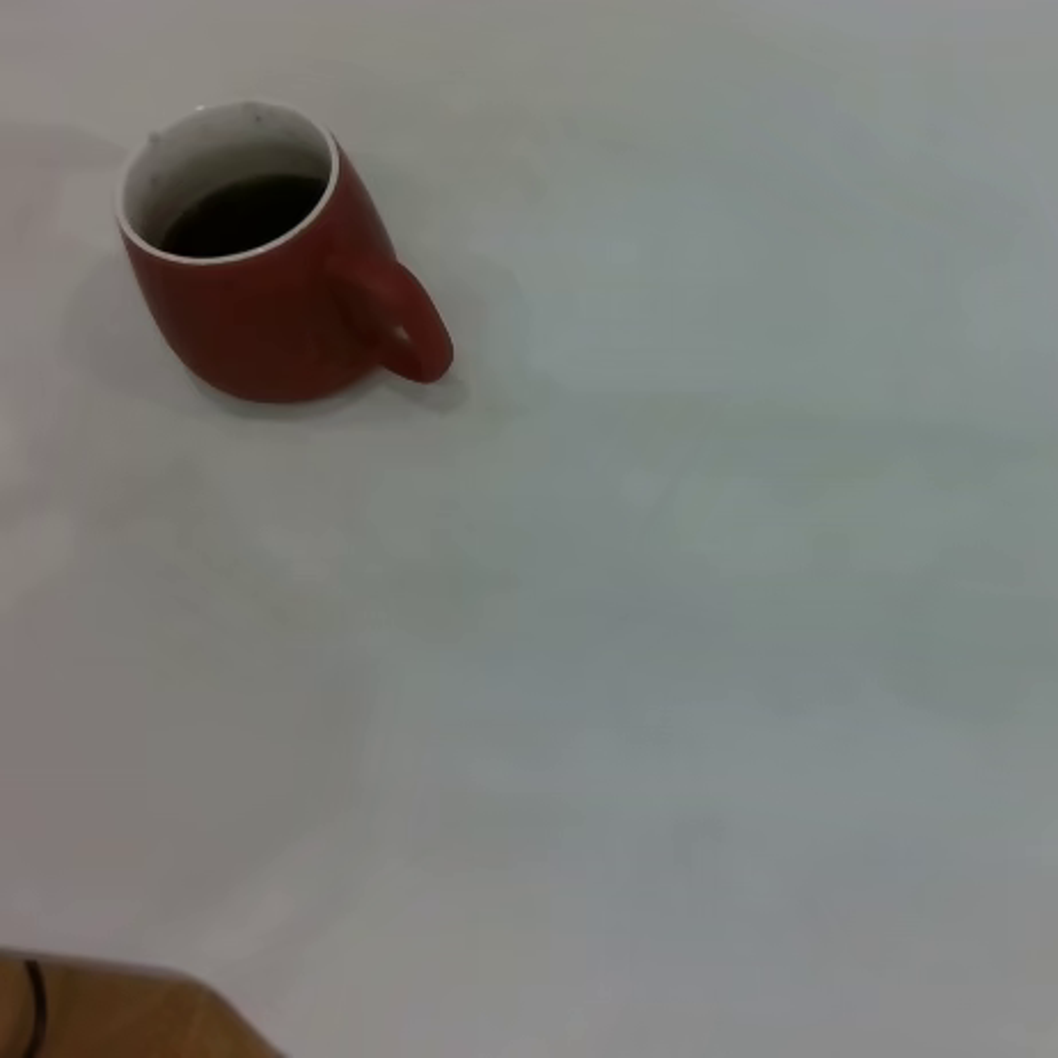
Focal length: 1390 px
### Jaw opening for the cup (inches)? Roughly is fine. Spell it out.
four inches

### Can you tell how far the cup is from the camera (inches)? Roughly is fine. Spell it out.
twenty inches

